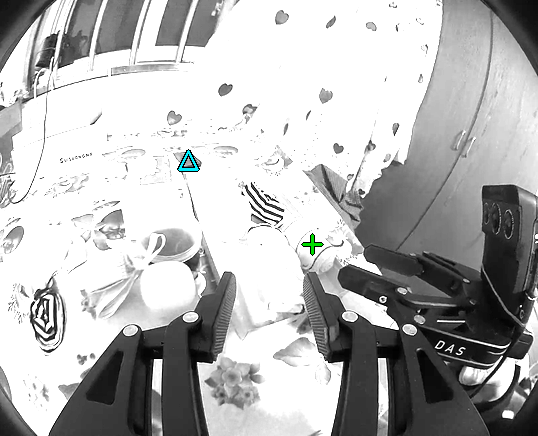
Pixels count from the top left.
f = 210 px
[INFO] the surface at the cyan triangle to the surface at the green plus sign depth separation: 16.4 centimeters
